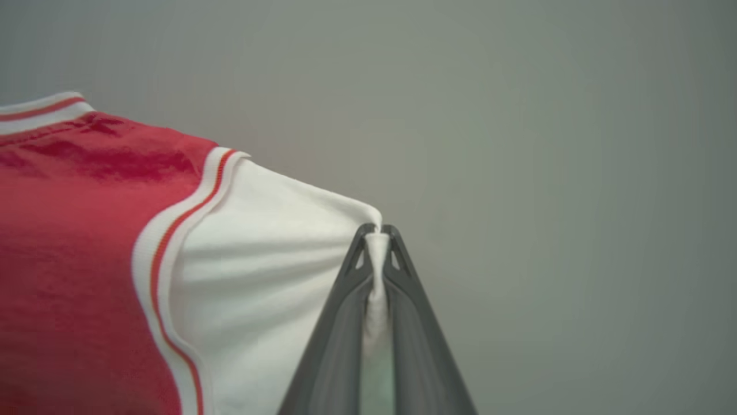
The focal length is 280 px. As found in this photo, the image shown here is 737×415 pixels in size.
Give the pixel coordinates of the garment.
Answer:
(75,242)

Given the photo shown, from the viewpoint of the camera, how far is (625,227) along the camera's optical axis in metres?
0.203

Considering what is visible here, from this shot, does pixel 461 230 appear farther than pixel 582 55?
Yes

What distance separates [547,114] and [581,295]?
0.165 m

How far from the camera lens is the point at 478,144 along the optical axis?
204mm

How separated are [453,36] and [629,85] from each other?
0.113 m

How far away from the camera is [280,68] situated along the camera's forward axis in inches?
8.73

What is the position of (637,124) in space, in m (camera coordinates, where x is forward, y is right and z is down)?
(0.174, 0.173, -0.053)

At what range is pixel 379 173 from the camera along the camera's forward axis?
245mm

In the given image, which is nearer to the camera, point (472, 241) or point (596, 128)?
point (596, 128)

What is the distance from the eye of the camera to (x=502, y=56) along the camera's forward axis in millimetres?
173

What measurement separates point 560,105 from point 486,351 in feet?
0.764

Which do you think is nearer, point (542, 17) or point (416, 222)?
point (542, 17)

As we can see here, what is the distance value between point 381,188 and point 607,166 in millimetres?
164

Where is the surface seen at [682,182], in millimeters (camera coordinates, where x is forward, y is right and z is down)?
(181, 214, -16)

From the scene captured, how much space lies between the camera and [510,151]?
199 millimetres

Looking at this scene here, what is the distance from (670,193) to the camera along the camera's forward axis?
0.185 m

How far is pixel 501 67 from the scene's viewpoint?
0.574ft
